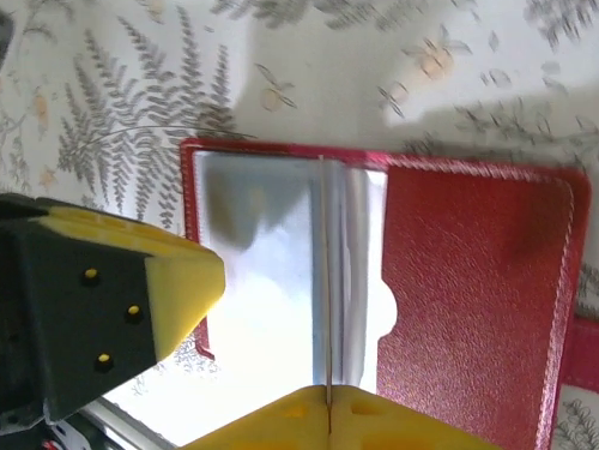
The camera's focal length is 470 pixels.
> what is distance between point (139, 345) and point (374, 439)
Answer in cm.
10
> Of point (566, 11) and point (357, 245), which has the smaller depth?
point (566, 11)
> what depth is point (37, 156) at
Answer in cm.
30
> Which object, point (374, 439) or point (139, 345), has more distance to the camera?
point (139, 345)
